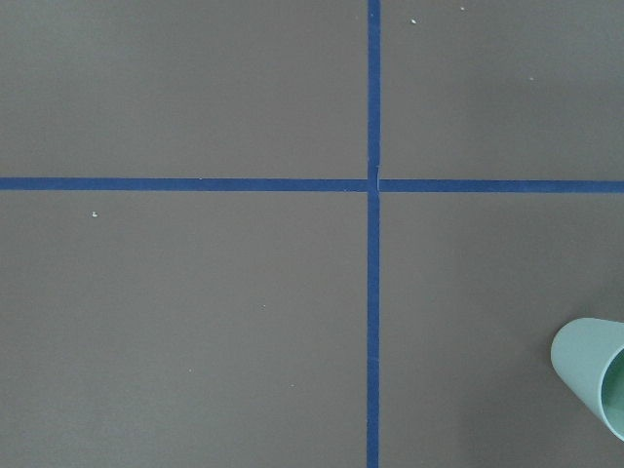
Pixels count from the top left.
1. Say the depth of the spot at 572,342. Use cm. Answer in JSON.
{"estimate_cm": 33.4}
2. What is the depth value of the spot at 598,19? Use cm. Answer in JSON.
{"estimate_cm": 34.5}
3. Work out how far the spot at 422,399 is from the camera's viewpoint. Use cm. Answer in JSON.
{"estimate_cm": 36.8}
